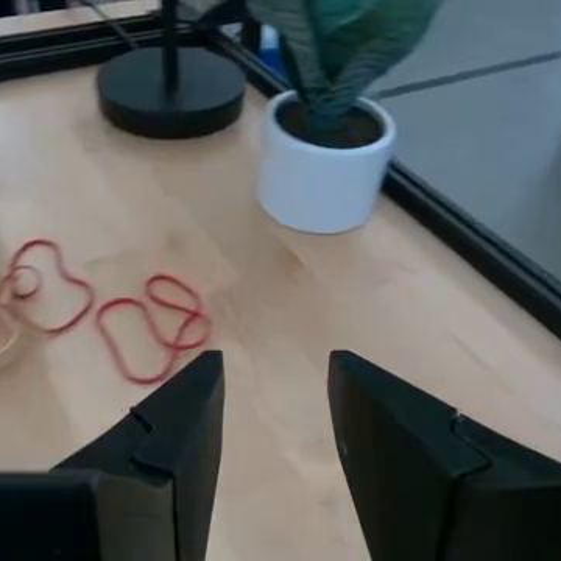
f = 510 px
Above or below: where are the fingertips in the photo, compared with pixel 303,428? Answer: In the photo, the fingertips are above pixel 303,428.
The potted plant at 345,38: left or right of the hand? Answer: For the potted plant at 345,38, it's right.
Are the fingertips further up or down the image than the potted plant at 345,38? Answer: The fingertips are further down in the image.
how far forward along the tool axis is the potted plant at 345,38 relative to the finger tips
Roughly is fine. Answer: Looks like 0.24 m.
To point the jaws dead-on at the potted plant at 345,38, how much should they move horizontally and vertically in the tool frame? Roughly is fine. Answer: Shift 0.06 m right and 0.09 m up.
